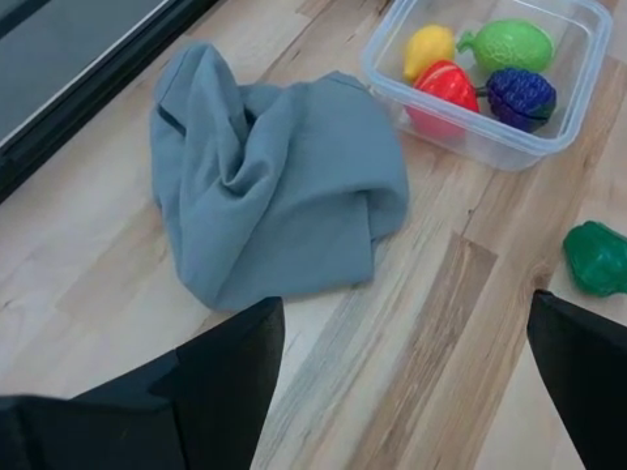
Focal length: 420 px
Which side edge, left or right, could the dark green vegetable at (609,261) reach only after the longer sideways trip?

Left

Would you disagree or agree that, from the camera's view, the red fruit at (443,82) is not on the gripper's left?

Agree

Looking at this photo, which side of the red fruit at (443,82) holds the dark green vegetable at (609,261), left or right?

Right

